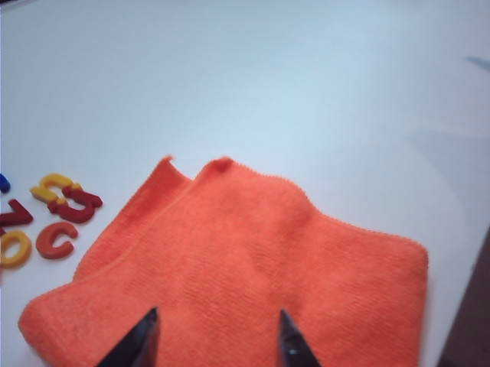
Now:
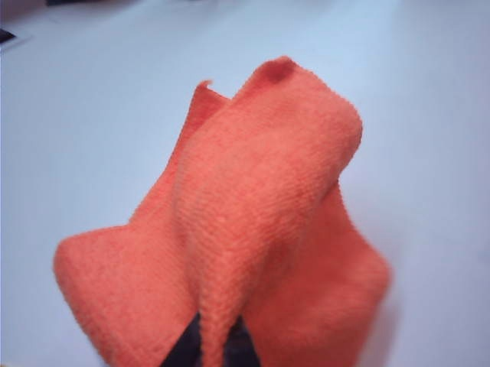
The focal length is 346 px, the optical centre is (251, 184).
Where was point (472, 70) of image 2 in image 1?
[427, 26]
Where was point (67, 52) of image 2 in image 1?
out of view
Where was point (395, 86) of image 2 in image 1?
[363, 33]
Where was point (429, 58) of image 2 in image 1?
[394, 16]
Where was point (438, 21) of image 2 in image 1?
out of view
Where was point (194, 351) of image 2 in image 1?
on the gripper
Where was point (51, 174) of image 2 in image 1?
[86, 74]
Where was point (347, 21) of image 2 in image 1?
out of view
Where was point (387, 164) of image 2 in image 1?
[346, 82]
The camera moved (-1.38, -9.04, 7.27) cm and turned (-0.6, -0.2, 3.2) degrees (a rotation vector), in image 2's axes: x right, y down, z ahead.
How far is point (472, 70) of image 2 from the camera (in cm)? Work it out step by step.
Match in image 1: (427, 26)
Lens distortion: small
Without the rotation = (427, 26) rotated by (0.6, 0.2, -3.2) degrees = (420, 12)
Shift in y = 12 - 70 = -58 px
Pixels from centre = 12 - 184 = -172 px
Depth = (focal length * move down - pixels from centre * move ahead) / shift = (346 * (-9.04) - (-172) * 7.27) / (-58) = (-3127.84 - (-1250.44)) / (-58) = -1877.4 / (-58) = 32.4 cm
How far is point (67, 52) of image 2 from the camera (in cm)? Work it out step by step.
Match in image 1: out of view, so can't triangulate
Depth by eye ≈ 36.0 cm
